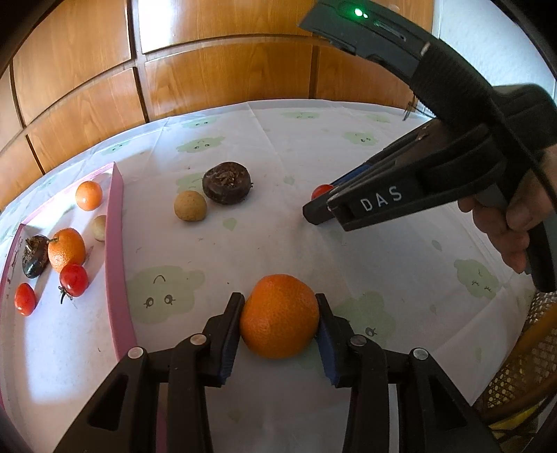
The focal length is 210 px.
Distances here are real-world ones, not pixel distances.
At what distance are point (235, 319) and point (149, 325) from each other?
0.065 metres

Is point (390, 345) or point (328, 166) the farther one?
point (328, 166)

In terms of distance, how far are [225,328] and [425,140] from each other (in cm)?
11.7

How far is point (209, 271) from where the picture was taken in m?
0.139

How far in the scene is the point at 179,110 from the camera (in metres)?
0.367

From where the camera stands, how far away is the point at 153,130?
12.06 inches

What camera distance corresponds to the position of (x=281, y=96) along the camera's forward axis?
16.06 inches

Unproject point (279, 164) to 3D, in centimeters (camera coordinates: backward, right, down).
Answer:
(-22.4, 0.3, -8.5)

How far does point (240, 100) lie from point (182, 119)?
0.142m

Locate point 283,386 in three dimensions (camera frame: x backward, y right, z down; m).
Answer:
(-0.093, 0.004, 0.075)

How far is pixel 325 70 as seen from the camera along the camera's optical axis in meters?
0.370

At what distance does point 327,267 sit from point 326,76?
48.3cm

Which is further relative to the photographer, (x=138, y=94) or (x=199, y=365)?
(x=138, y=94)

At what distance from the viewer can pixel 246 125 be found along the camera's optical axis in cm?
29.7

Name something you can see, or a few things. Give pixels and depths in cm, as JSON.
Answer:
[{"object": "pink tray", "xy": [116, 244], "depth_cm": 13.4}, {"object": "tablecloth", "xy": [313, 139], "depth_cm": 27.1}]

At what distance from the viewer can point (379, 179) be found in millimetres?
70

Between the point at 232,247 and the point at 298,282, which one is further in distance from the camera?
the point at 232,247

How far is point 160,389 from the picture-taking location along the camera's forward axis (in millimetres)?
84
